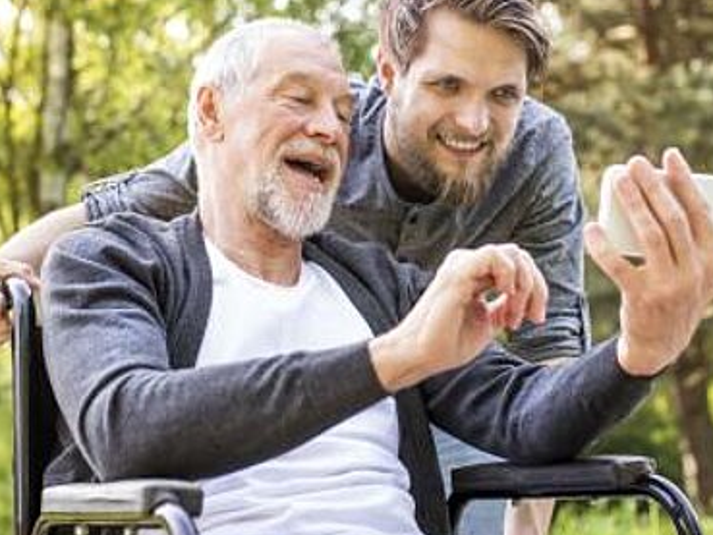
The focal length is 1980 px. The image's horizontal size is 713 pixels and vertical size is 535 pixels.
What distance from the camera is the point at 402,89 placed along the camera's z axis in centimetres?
266

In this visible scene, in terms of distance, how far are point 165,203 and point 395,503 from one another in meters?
0.67

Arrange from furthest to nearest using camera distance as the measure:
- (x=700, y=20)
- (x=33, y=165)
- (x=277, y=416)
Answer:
1. (x=700, y=20)
2. (x=33, y=165)
3. (x=277, y=416)

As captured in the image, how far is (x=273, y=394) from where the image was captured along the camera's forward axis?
1.92 metres

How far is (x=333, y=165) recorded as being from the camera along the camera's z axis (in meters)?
2.29

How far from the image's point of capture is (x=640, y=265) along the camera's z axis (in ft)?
6.53

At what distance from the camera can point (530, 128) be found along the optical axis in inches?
114

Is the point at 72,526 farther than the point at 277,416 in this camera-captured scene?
Yes

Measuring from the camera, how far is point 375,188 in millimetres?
2754

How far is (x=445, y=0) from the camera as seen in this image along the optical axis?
256cm

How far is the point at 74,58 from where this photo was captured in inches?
372

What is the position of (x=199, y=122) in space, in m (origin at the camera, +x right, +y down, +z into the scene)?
(-0.19, -0.17, 2.35)

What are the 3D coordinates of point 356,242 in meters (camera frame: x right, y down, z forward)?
(0.00, -0.03, 2.51)

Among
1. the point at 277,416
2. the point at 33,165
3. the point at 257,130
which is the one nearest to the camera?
the point at 277,416

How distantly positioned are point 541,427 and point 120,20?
23.1ft

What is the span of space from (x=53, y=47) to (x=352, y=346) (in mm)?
7387

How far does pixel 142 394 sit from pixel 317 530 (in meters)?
0.32

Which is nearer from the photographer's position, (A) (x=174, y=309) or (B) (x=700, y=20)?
(A) (x=174, y=309)

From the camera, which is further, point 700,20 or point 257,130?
point 700,20

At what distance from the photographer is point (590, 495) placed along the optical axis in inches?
88.6

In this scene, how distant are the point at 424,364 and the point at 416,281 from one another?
62 cm

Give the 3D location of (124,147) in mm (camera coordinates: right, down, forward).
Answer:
(-1029, -532, 8760)

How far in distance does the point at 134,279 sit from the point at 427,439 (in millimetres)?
424
